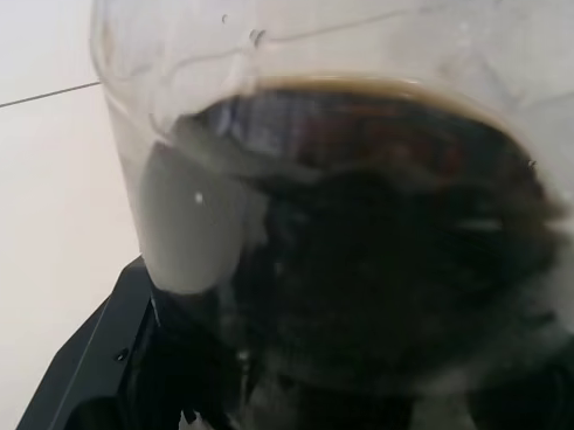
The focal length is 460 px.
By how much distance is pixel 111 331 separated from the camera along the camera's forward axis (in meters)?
0.07

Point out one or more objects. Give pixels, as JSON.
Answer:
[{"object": "drink", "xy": [381, 266]}, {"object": "bottle", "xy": [347, 229]}]

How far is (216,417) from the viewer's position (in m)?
0.07

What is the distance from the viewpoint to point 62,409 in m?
0.06

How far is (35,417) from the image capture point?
0.190ft

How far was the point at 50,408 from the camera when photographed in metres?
0.06
